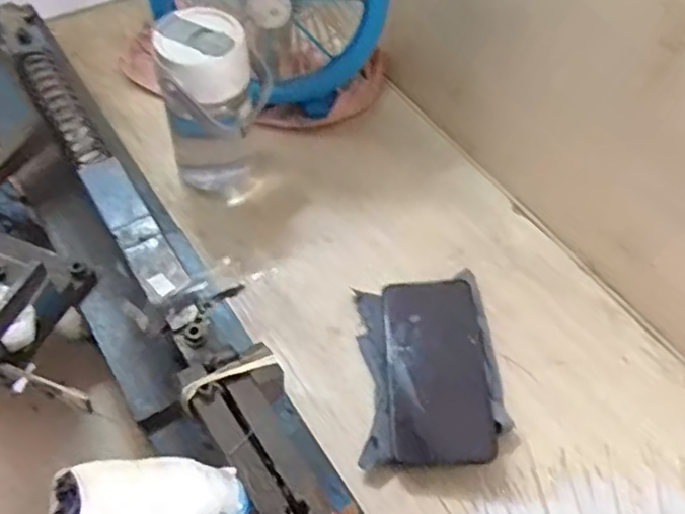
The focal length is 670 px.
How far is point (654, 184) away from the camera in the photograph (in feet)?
1.837

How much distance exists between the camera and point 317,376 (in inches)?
21.68

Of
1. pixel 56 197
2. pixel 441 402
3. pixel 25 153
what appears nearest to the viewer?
pixel 441 402

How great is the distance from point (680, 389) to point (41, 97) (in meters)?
0.566

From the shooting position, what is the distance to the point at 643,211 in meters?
0.578

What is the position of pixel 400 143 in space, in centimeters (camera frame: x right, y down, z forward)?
(6.2, -12.2, 71.8)

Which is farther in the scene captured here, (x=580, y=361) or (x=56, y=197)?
(x=56, y=197)

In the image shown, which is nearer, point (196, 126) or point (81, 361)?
point (81, 361)

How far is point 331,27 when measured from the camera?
74.6cm

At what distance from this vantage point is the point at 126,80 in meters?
0.797

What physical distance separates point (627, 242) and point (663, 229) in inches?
1.41

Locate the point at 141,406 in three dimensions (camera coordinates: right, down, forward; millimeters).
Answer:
(-146, 108, 480)

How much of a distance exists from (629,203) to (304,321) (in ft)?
0.982

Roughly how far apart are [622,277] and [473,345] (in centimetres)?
17.2

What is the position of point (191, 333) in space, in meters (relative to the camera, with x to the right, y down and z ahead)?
(-0.087, 0.044, 0.382)

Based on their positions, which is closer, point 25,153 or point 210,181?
point 25,153

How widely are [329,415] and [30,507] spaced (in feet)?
0.750

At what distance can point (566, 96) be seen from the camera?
599mm

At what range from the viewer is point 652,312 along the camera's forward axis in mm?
597

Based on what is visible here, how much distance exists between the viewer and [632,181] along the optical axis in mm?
576

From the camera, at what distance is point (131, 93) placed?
2.660 feet

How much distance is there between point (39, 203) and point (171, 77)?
0.195 m

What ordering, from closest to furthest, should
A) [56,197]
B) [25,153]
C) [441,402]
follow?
1. [441,402]
2. [25,153]
3. [56,197]
